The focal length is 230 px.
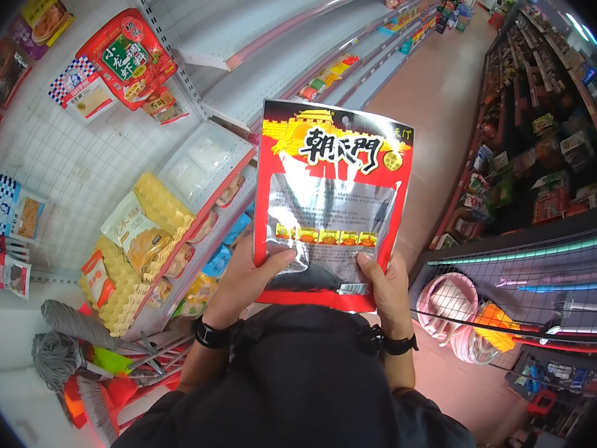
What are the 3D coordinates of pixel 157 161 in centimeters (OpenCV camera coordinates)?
(-58.5, -25.9, 79.4)

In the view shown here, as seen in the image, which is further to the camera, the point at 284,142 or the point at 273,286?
the point at 273,286

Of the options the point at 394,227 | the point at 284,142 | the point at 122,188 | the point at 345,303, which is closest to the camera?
the point at 284,142

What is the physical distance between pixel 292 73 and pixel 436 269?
1.150 m

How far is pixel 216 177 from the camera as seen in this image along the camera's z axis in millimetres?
765

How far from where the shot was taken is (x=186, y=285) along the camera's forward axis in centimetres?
96.5

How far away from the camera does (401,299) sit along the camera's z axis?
27.1cm

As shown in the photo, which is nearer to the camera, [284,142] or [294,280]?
[284,142]

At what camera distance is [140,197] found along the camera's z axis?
2.244 feet

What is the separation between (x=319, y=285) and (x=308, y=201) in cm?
10.8

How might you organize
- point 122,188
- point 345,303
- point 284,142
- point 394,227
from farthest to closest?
1. point 122,188
2. point 345,303
3. point 394,227
4. point 284,142

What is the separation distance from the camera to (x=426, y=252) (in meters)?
1.289

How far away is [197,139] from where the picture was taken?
790mm

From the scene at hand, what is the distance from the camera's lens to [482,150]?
1.220 m

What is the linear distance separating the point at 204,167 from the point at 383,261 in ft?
2.273

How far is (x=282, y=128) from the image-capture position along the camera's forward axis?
24.0 cm

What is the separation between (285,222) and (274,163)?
0.228ft

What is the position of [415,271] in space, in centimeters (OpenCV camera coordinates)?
(72.7, 29.3, 126.9)

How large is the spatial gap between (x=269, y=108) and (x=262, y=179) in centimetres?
8.3

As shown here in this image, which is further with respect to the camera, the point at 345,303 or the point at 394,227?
the point at 345,303

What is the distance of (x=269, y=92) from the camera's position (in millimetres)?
704

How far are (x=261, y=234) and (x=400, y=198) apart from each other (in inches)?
7.12

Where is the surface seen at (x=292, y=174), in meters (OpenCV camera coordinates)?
(-0.007, -0.056, 0.257)
